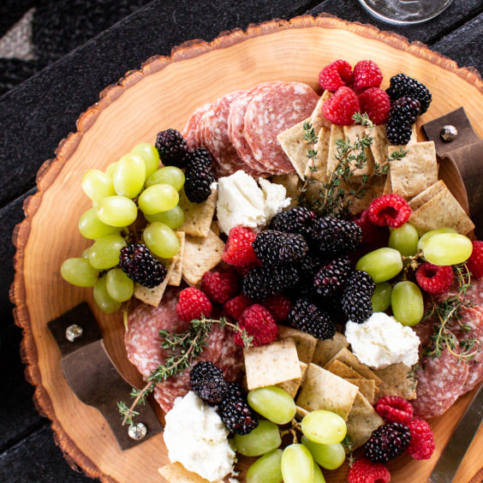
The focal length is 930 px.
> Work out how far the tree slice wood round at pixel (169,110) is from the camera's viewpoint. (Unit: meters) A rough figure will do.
The depth is 0.62 m.
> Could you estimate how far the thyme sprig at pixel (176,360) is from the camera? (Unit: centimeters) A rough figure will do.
Roughly 58 cm.
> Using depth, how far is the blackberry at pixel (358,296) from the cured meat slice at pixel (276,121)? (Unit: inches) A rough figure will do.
Best guess: 5 in.
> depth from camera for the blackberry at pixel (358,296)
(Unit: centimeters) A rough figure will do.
I'd say 57 cm.
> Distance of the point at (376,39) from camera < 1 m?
yep
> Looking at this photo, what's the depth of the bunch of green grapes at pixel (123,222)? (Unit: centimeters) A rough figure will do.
57 cm or so.
